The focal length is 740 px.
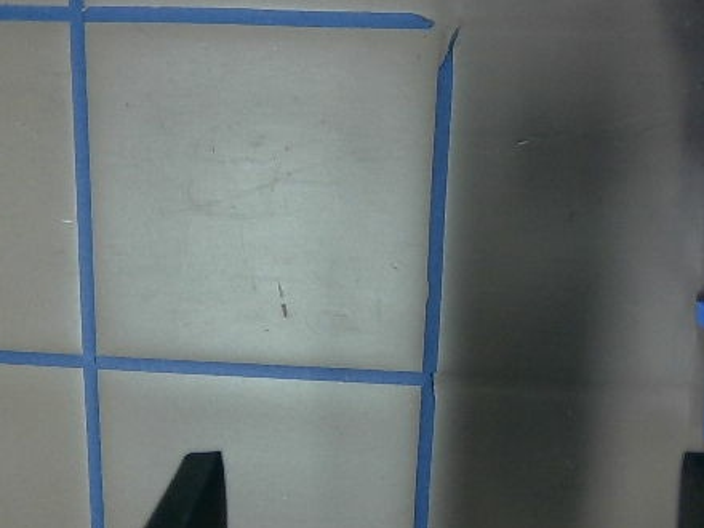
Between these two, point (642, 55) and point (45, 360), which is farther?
point (45, 360)

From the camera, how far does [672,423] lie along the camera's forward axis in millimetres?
502

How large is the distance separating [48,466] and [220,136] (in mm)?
277

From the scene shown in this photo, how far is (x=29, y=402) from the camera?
54.9 cm

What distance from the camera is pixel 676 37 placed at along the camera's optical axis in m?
0.447

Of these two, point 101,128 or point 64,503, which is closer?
point 101,128

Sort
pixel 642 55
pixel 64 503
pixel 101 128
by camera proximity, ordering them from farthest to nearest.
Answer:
pixel 64 503, pixel 101 128, pixel 642 55

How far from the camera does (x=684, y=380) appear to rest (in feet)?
1.623

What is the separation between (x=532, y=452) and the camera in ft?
1.697

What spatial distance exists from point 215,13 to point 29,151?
15.9 centimetres

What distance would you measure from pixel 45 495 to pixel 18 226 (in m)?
0.202

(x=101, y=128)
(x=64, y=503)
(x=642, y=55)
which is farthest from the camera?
(x=64, y=503)

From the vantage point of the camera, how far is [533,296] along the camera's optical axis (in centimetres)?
49.3

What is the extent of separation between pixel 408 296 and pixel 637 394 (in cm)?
16.9

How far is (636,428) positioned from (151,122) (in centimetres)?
38.8

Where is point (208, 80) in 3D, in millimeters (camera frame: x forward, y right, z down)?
(484, -94, -120)

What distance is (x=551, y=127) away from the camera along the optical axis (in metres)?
0.467

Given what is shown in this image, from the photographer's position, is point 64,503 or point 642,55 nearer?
point 642,55

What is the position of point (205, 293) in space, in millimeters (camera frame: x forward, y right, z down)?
(516, -101, 20)

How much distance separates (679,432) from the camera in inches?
19.81

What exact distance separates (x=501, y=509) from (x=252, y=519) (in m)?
0.180

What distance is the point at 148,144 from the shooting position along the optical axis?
0.498 m

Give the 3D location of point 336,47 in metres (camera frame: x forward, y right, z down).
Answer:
(0.471, -0.010, -0.139)
